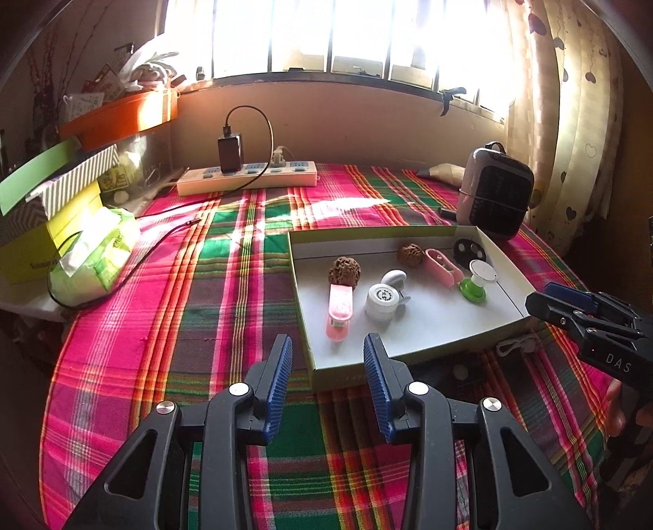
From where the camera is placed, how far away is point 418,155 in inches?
22.73

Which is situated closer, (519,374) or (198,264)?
(519,374)

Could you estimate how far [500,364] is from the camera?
0.17 meters

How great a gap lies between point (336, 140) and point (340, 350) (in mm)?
527

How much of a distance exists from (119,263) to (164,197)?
0.22 metres

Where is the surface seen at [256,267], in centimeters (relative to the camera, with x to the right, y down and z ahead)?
(-7.1, -1.0, 24.8)

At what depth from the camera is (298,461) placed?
0.400 ft

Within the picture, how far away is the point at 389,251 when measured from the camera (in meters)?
0.28

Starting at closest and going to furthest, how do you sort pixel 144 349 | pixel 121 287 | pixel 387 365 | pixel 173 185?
pixel 387 365, pixel 144 349, pixel 121 287, pixel 173 185

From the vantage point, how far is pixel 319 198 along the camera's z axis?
0.38 metres

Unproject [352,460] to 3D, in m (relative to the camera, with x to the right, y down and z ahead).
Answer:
(0.016, 0.113, 0.124)

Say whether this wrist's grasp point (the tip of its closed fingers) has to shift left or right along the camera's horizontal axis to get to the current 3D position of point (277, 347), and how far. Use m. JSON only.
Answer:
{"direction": "left", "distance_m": 0.021}

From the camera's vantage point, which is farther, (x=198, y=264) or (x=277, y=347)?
(x=198, y=264)

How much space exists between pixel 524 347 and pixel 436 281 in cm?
11.8

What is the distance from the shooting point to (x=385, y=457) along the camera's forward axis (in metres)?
0.12

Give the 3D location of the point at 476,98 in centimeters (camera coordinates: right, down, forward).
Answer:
(41.9, -50.2, 47.7)

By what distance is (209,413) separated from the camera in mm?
63

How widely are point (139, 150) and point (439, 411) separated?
0.58 metres

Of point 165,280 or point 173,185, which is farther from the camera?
point 173,185

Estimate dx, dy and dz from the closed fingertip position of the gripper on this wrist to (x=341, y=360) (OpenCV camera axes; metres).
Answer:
(0.011, 0.026, 0.045)

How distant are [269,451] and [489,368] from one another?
0.18 m

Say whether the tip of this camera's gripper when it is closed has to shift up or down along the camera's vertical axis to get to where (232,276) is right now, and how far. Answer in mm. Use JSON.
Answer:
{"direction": "up", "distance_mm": 36}

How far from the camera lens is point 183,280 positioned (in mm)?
227

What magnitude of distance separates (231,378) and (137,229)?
26.6 centimetres

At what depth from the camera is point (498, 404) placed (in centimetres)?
6.2

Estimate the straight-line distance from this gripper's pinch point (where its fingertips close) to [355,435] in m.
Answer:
0.07

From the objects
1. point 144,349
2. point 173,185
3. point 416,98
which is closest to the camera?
point 144,349
